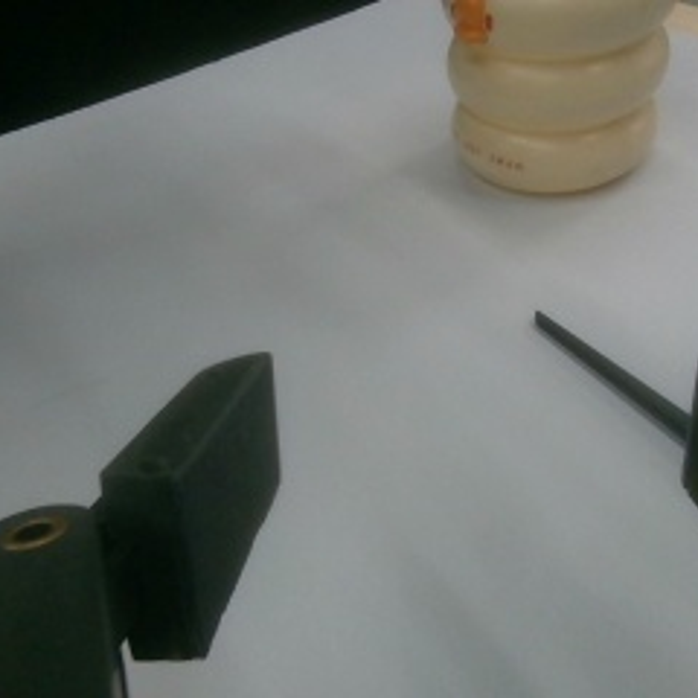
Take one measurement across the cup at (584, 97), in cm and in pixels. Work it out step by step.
Real size ~ 8.9 cm
Endpoints: (458, 97), (655, 97)
Size in pixels = 655 - 458 = 197 px
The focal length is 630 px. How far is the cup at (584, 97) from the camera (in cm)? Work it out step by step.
Depth = focal length * real size / size in pixels = 630 * 8.9 / 197 = 28.5 cm
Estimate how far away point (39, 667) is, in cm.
4.8
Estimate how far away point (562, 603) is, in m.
0.176
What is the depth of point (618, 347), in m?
0.239
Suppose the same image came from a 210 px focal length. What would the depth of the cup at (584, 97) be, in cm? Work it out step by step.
Depth = focal length * real size / size in pixels = 210 * 8.9 / 197 = 9.5 cm
